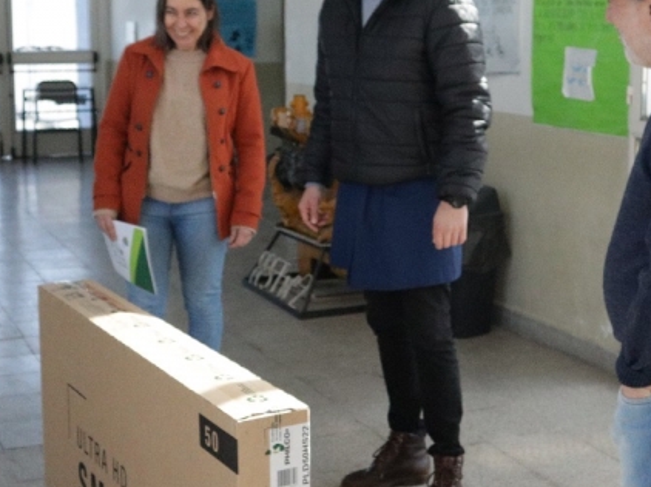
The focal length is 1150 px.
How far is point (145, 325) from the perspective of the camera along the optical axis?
239 cm

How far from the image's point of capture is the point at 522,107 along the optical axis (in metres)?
4.72

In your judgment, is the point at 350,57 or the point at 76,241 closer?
the point at 350,57

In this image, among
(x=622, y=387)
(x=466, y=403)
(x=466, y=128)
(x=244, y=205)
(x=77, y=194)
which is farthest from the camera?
(x=77, y=194)

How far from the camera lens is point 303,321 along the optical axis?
5061 mm

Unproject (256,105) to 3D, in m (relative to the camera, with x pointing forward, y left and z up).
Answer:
(3.25, 0.19, 0.39)

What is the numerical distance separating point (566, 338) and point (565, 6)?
1288 mm

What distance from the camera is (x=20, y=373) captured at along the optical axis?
440 cm

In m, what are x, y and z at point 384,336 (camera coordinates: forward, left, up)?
(3.02, -0.16, -0.24)

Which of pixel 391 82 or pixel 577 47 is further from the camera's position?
pixel 577 47

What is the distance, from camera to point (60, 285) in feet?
9.03

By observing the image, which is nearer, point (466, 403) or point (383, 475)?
point (383, 475)

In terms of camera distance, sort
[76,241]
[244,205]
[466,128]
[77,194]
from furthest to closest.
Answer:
1. [77,194]
2. [76,241]
3. [244,205]
4. [466,128]

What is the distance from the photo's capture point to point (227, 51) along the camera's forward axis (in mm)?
3233

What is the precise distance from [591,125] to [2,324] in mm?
2657

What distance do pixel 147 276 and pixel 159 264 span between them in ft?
1.30

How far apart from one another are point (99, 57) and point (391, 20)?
28.9ft

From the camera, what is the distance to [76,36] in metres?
11.2

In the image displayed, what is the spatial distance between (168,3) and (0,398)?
5.55ft

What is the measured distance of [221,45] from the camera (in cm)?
323

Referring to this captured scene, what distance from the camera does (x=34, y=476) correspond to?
339 centimetres

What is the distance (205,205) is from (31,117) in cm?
834

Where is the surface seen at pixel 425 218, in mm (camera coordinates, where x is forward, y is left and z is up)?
(2834, -245, 63)
